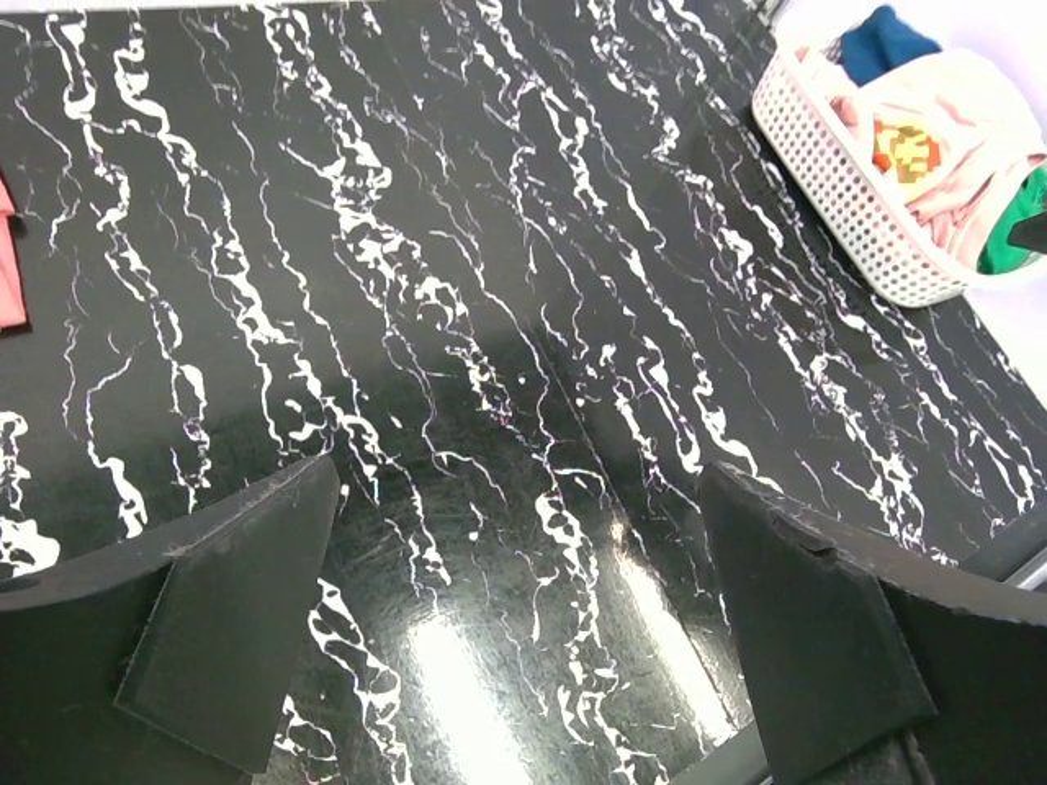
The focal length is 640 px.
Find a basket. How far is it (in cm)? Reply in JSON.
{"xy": [892, 249], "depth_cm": 60.8}
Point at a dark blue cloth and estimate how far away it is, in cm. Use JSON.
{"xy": [880, 44], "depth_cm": 67.4}
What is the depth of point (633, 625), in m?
0.44
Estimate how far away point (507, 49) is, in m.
0.64
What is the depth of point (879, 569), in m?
0.09
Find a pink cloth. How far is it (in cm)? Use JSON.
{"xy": [954, 97], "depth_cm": 61.8}
